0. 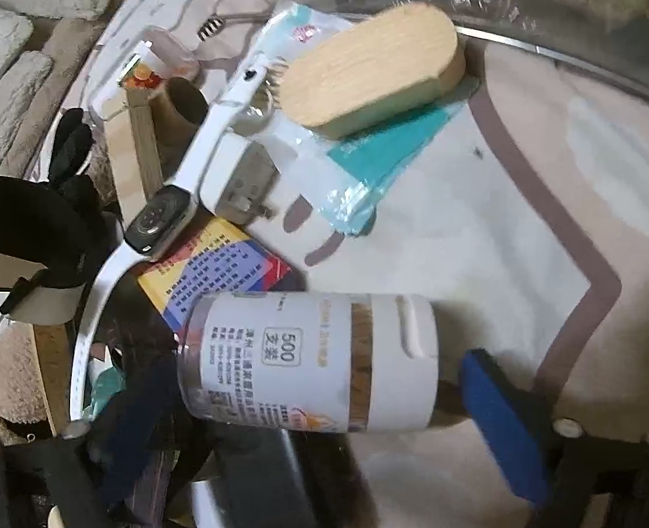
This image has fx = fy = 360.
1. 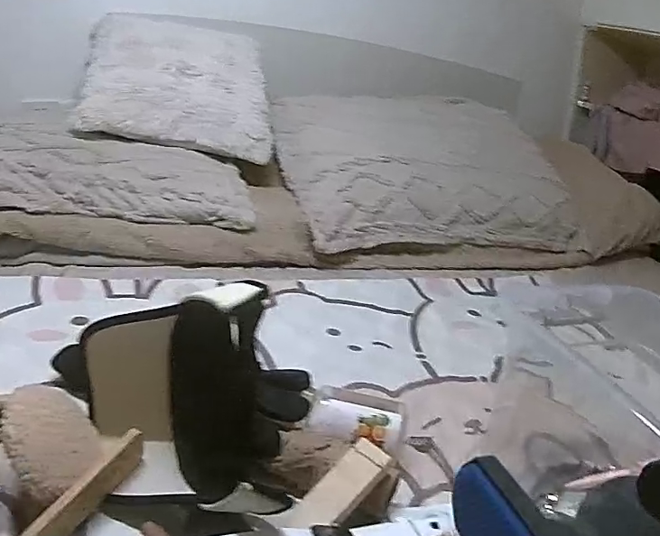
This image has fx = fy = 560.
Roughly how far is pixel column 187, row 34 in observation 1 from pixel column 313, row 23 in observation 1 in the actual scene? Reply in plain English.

Around 34.1 cm, point to point.

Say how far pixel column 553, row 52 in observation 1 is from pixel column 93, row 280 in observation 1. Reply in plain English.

That's roughly 148.0 cm.

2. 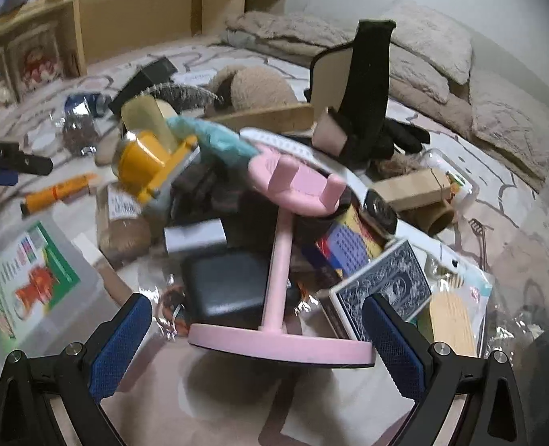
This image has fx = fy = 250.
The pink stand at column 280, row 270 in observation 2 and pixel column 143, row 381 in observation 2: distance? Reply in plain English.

About 12.0 cm.

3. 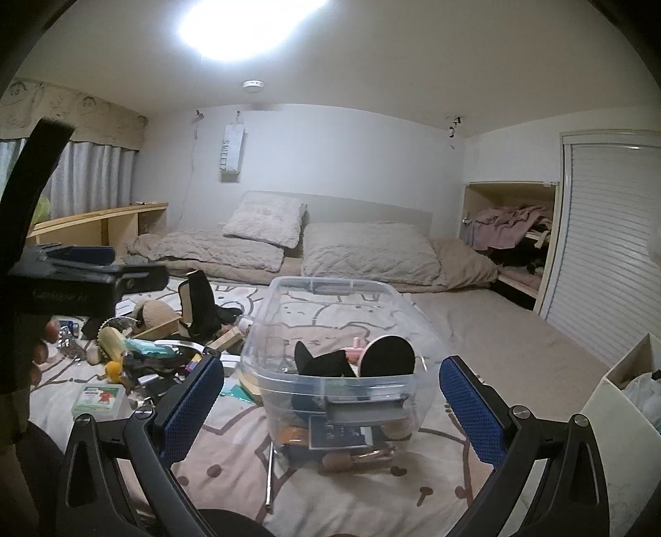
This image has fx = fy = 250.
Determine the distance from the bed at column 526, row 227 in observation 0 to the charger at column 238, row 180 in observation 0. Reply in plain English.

14.0 cm

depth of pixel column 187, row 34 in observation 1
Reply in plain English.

Roughly 105.7 cm from the viewpoint.

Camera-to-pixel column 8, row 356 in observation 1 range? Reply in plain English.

I'd estimate 55.2 cm.

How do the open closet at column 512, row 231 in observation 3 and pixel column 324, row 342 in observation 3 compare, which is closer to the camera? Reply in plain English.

Pixel column 324, row 342 in observation 3 is in front.

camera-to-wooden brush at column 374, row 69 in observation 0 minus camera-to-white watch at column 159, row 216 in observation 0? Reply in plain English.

Close to -4.1 cm.

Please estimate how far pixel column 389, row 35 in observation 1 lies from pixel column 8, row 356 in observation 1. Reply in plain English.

117.5 cm

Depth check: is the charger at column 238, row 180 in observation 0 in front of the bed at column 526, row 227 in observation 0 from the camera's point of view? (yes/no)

No

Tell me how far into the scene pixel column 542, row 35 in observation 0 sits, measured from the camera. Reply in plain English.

Approximately 11.7 cm.

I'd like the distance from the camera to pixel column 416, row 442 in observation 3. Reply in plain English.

I'd say 36.2 cm.

